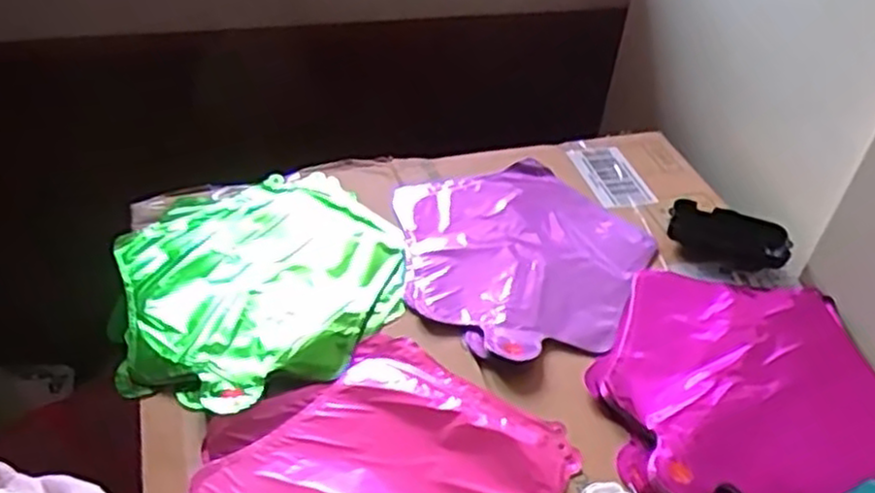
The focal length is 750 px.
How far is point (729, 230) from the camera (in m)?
0.693
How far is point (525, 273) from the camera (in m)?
0.665
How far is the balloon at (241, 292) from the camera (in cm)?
63.0
